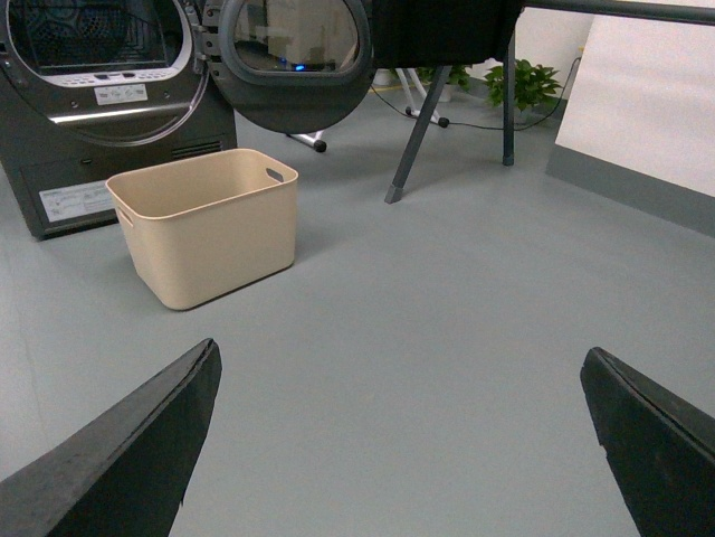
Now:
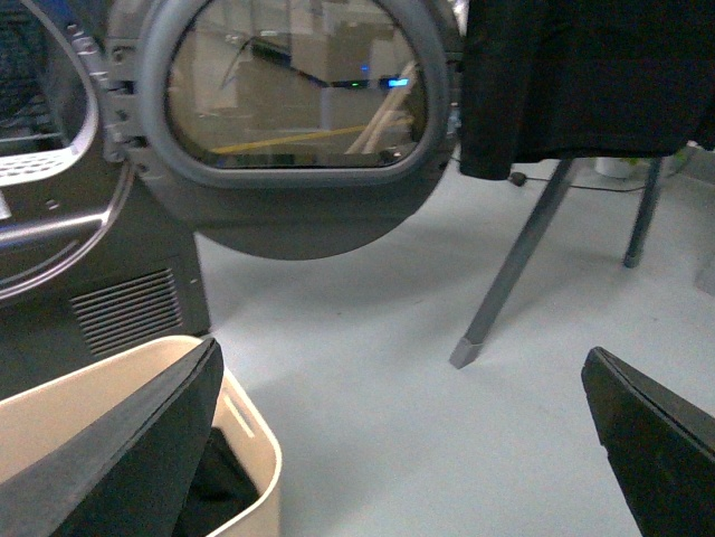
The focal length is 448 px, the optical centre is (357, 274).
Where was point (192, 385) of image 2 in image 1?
on the gripper
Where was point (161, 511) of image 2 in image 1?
on the gripper
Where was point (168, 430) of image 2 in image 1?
on the gripper
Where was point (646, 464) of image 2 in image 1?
on the gripper
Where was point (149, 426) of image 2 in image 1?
on the gripper
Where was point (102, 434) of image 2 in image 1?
on the gripper
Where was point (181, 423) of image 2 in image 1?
on the gripper
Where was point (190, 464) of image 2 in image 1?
on the gripper
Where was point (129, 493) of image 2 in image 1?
on the gripper
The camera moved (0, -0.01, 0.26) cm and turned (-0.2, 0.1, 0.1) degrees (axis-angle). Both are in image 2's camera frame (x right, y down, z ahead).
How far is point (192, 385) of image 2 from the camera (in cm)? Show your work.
Same point in image 1: it moves with the camera, so can't triangulate
Estimated depth ≈ 8.4 cm
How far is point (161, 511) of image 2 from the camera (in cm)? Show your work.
Same point in image 1: it moves with the camera, so can't triangulate
Estimated depth ≈ 8.0 cm
